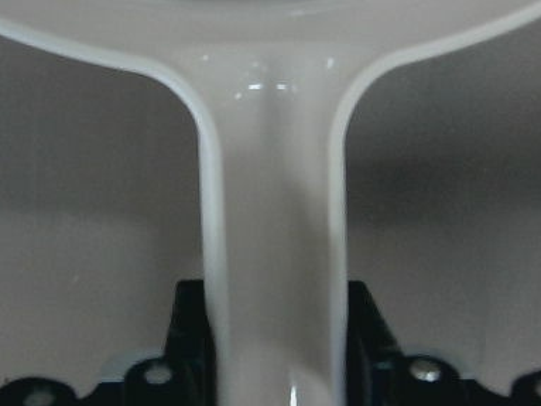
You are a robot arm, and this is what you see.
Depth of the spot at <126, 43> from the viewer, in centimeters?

14.6 cm or so.

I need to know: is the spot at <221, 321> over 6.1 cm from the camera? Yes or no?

Yes.

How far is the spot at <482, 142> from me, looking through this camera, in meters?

That's 0.213 m.

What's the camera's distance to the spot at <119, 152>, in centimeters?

Looks like 20.1 cm.

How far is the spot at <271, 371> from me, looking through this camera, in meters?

It's 0.145 m away.

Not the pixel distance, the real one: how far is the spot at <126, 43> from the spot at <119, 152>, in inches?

Best guess: 2.4 in.

